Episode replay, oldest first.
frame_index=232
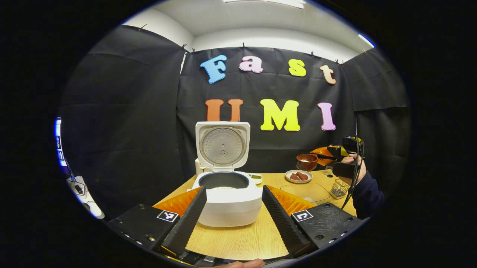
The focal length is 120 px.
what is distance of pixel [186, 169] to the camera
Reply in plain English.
Roughly 93.8 centimetres from the viewpoint.
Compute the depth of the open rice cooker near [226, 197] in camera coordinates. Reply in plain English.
26.3 centimetres from the camera.
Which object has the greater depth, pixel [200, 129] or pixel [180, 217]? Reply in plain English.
I'd go with pixel [200, 129].
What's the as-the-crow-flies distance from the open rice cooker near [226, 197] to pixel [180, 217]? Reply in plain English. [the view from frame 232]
Around 22.0 centimetres.
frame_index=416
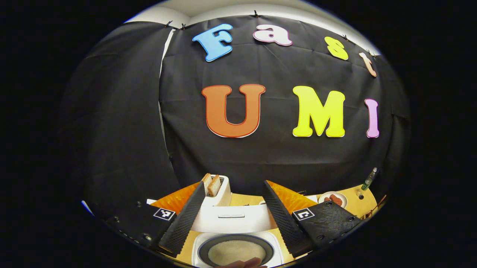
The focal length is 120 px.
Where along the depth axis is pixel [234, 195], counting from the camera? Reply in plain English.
Approximately 56.0 centimetres.
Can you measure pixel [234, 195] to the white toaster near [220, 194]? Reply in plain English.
The distance is about 21.3 centimetres.
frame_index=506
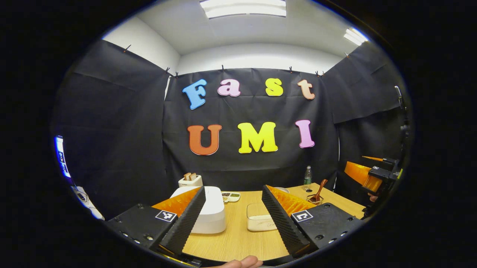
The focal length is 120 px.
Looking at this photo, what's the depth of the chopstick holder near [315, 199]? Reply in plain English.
Its depth is about 43.9 centimetres.
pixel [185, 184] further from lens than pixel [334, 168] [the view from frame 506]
No.
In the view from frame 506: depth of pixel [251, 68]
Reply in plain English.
It's roughly 110.9 centimetres from the lens.
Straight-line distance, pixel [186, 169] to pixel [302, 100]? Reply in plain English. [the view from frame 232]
Close to 122.0 centimetres.
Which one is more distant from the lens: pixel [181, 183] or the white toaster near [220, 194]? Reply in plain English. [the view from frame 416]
That would be pixel [181, 183].
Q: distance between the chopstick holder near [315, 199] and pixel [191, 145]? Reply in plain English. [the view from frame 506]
102.4 centimetres
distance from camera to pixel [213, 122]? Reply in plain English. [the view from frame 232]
It's 45.4 centimetres away.
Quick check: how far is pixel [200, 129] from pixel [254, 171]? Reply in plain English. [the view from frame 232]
~63.2 centimetres
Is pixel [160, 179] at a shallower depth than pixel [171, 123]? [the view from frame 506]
Yes.
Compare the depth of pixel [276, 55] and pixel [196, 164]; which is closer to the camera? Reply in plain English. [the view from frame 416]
pixel [276, 55]
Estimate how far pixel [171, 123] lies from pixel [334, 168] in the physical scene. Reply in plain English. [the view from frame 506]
Around 158.1 centimetres, point to point.
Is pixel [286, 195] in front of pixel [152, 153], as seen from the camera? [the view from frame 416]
Yes.
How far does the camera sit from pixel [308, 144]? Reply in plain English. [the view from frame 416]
Approximately 52.6 centimetres.
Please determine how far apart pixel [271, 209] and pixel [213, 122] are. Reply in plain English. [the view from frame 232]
About 40.6 centimetres apart.
